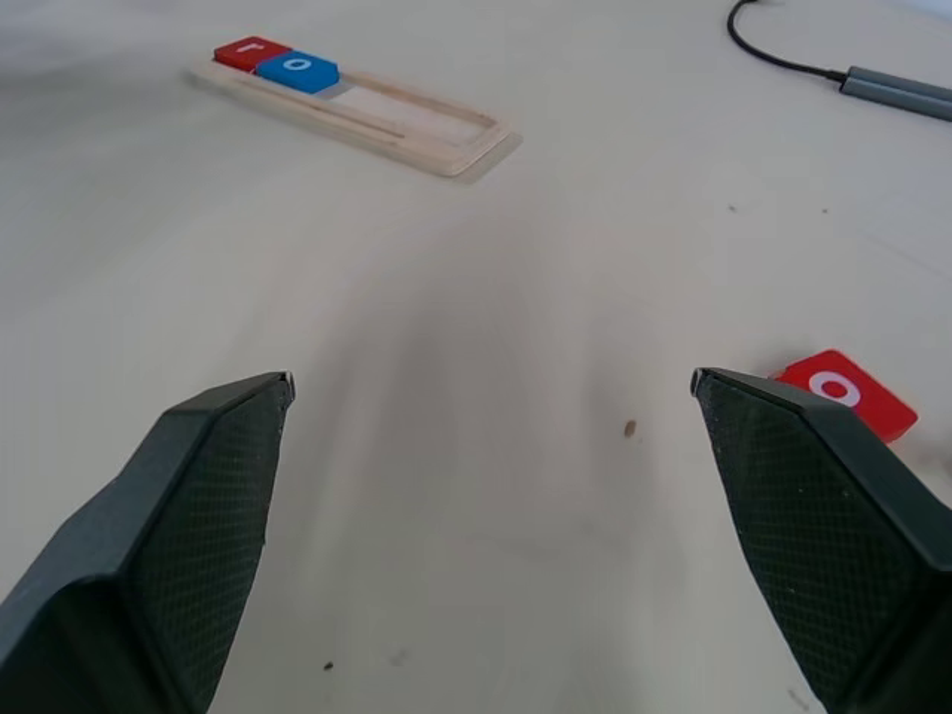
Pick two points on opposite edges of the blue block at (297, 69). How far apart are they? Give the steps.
Real span ≈ 3.7 cm
Edges: (266, 59), (335, 82)
Span in pixels = √((335 - 266)² + (82 - 59)²) = 73 px
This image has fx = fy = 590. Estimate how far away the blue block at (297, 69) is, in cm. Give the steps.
Distance = focal length × real span / span in pixels = 590 × 3.7 / 73 = 29.9 cm
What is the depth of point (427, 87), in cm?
31.4
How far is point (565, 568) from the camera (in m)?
0.132
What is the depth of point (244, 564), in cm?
7.8
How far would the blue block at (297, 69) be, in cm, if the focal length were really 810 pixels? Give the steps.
Distance = focal length × real span / span in pixels = 810 × 3.7 / 73 = 41.1 cm
